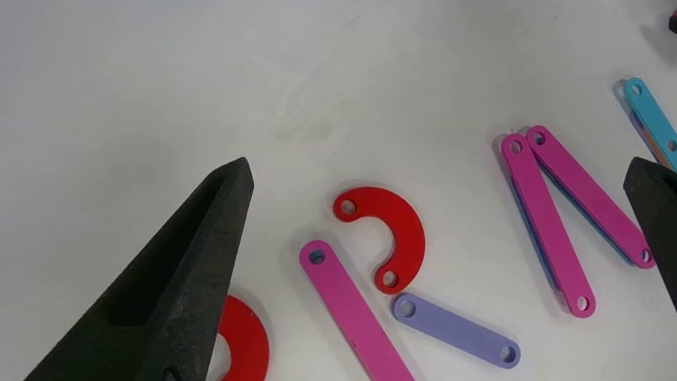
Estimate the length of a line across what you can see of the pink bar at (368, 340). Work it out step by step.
Physical span ≈ 2.0 cm
Edges: (353, 350), (383, 331)
Apparent span = √((383 − 353)² + (350 − 331)²) = 36 px
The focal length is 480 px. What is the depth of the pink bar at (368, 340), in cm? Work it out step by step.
Distance = focal length × physical span ÷ apparent span = 480 × 2.0 ÷ 36 = 26.7 cm
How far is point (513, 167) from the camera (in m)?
0.322
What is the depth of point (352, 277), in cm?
29.0
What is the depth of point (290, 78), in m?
0.308
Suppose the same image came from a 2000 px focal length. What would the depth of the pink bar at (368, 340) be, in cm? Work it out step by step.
Distance = focal length × physical span ÷ apparent span = 2000 × 2.0 ÷ 36 = 111.1 cm
